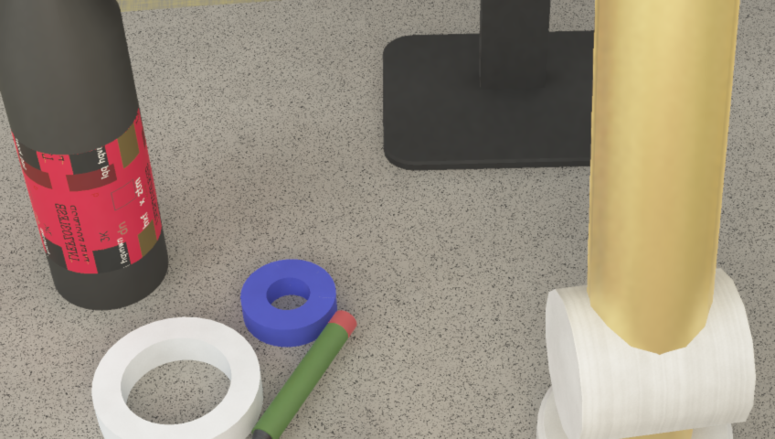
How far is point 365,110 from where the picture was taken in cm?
121.9

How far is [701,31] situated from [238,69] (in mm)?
613

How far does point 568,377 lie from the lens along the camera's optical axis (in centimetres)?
86.6

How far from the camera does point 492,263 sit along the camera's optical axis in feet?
3.568

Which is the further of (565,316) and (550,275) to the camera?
(550,275)

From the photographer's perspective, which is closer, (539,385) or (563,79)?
(539,385)

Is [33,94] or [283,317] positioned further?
[283,317]

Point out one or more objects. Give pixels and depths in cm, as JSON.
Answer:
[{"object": "monitor", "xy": [490, 94], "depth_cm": 121.3}]

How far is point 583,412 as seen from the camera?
0.840 meters

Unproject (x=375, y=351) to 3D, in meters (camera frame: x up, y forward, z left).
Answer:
(-0.095, 1.029, 0.009)

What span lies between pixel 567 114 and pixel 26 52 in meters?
0.476

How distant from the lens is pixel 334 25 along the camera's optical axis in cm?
130.4

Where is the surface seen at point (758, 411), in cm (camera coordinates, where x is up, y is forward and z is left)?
(-13.1, 98.3, -25.3)

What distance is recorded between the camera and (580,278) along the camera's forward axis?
1074mm

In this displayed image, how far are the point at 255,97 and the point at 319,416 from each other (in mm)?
350

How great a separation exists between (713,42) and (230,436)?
0.426m

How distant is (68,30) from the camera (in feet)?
2.949

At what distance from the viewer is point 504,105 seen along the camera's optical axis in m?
1.203
